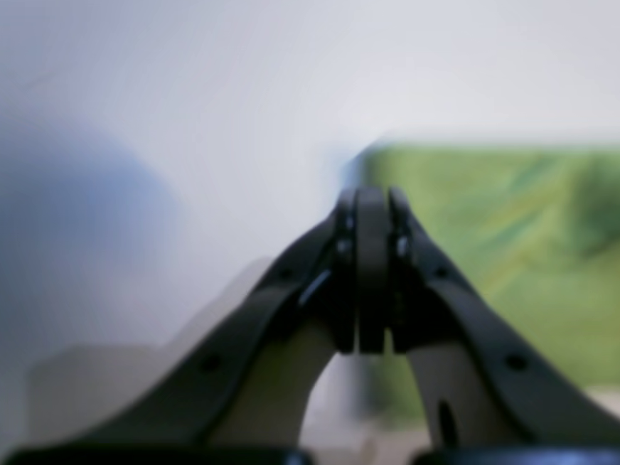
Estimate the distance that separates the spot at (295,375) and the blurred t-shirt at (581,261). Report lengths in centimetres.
~19.8 centimetres
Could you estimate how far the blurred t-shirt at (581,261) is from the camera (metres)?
0.202 metres from the camera.
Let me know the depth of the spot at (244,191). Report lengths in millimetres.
Maybe 194 millimetres.
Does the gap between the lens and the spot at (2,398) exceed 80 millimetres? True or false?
True
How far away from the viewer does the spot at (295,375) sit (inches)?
I'd say 3.3 inches.
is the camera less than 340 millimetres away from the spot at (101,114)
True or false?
True
